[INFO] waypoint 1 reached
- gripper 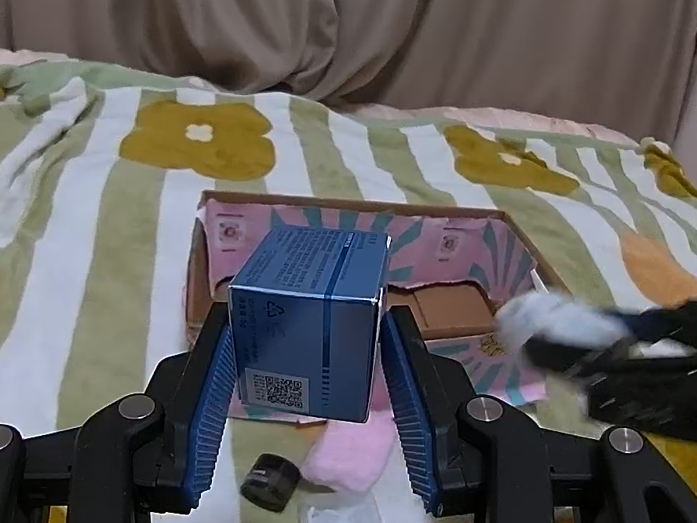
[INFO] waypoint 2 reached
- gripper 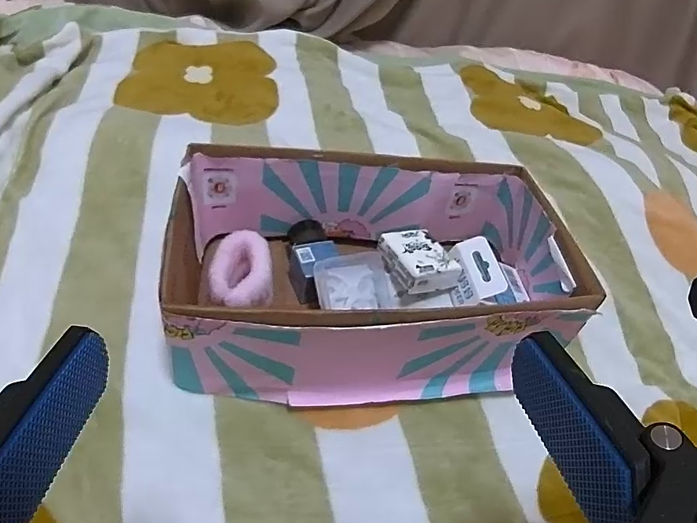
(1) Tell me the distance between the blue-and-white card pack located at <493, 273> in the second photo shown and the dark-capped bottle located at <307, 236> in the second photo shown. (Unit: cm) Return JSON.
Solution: {"result_cm": 16.3}
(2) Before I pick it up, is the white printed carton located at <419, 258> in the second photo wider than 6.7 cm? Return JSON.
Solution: {"result": false}
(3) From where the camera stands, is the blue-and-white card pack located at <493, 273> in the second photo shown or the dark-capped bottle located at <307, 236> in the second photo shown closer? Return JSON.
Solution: {"result": "blue-and-white card pack"}
